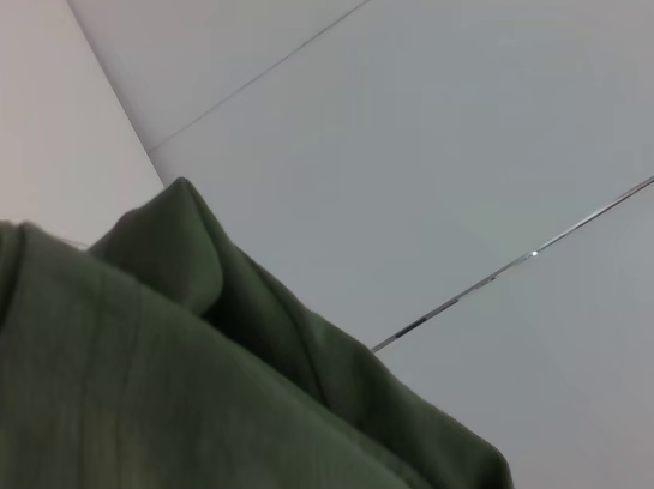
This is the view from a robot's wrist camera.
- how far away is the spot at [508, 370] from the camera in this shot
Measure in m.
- Around 0.788m.
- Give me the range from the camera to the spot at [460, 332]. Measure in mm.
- Around 806mm.
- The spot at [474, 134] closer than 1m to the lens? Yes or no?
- Yes.
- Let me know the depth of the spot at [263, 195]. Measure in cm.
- Around 89.1cm.
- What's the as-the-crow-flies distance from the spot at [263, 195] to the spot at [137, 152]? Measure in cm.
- Around 16.6cm.
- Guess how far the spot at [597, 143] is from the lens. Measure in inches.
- Around 31.4in.
